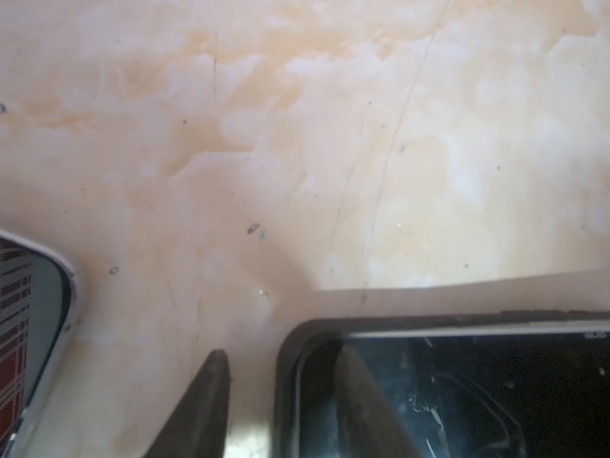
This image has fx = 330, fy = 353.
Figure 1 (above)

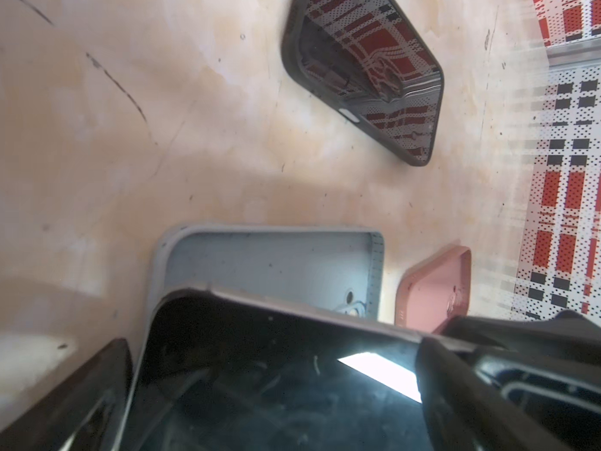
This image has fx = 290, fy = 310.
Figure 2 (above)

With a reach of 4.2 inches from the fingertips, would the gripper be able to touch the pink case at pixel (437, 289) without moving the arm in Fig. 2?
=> No
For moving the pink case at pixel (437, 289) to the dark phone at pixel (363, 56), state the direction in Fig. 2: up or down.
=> Up
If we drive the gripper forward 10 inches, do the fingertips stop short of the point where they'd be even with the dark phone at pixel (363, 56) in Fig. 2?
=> No
